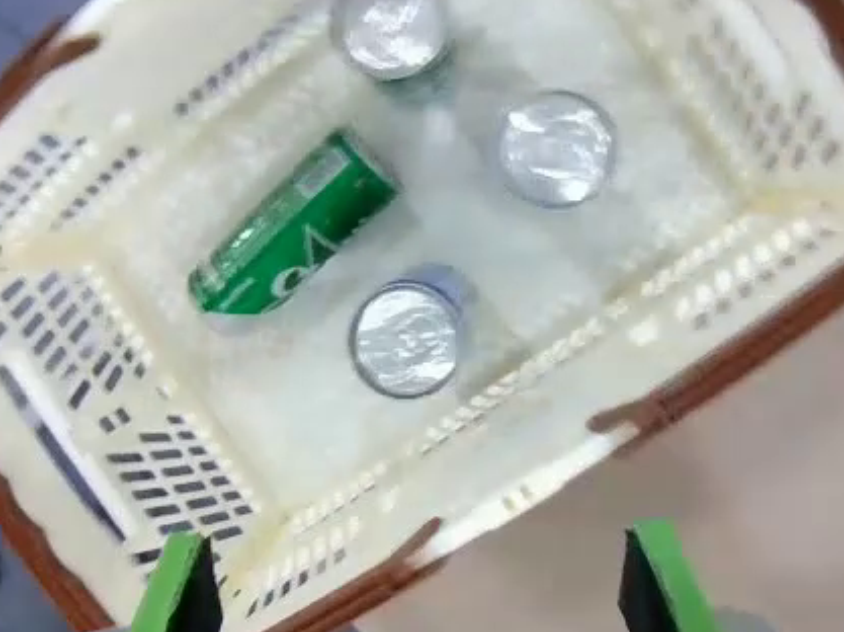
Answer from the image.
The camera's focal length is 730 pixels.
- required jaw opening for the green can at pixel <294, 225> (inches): 2
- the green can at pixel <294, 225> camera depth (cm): 39
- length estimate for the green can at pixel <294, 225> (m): 0.12
